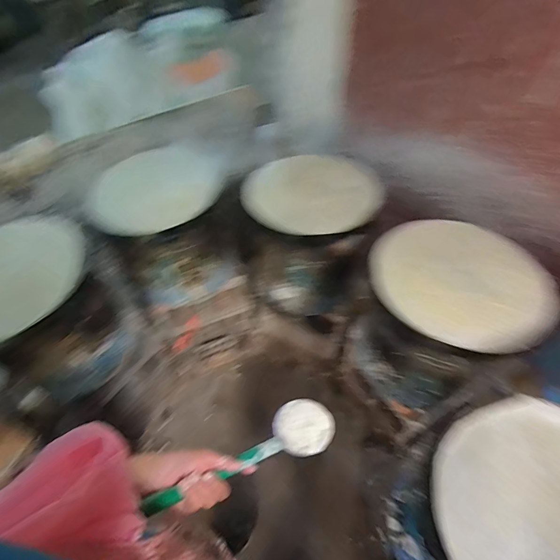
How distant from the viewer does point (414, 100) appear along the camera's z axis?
1.154 metres

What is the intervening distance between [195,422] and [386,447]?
80.5 centimetres

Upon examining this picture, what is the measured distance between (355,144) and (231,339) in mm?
1007

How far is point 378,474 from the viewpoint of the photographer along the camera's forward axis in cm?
129.1

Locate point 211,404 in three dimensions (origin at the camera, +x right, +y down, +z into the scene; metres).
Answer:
(-0.307, 0.557, 1.534)

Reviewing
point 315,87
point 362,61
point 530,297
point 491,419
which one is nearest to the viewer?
point 491,419

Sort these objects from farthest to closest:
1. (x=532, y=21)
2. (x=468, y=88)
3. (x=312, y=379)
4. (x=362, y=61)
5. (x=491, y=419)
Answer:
(x=312, y=379) > (x=362, y=61) > (x=468, y=88) > (x=532, y=21) > (x=491, y=419)

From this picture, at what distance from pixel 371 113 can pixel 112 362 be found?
4.086 ft

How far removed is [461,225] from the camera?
89.4 cm

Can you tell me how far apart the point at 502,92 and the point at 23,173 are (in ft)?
4.980

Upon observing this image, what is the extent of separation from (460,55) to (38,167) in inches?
54.94

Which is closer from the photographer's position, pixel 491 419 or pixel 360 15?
pixel 491 419

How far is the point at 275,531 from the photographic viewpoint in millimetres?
1208

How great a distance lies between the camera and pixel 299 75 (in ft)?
4.474

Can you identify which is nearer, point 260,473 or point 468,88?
point 468,88

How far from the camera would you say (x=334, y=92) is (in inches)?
51.66

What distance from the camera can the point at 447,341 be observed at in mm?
745

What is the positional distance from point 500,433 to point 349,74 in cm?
118.3

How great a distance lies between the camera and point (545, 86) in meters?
0.904

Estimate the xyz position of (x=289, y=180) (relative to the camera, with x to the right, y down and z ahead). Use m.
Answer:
(0.028, -0.304, 1.053)

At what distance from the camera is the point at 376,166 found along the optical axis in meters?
1.348

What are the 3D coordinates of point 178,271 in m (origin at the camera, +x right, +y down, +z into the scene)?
(-0.340, -0.029, 1.150)

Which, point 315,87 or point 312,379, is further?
point 312,379
